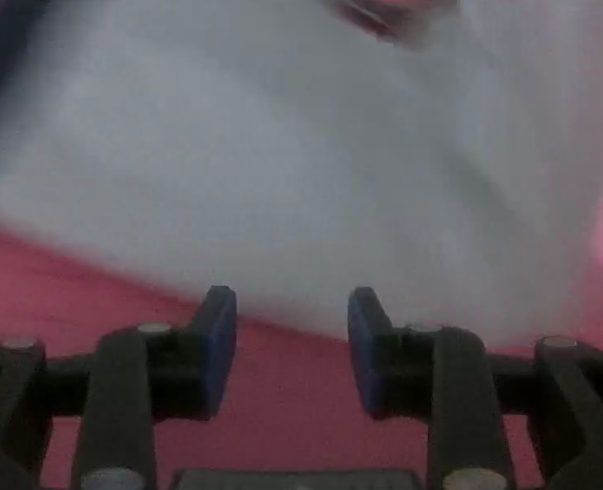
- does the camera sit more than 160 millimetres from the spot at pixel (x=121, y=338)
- No
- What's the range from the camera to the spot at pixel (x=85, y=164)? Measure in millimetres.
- The camera is 209 millimetres from the spot at pixel (x=85, y=164).
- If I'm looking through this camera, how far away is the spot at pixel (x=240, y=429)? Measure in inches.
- The depth is 6.3 inches.
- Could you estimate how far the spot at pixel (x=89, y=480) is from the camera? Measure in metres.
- Depth: 0.064 metres.
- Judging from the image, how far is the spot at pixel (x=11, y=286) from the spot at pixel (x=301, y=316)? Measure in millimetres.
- About 89 millimetres.
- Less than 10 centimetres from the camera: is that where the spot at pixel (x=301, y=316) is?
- No
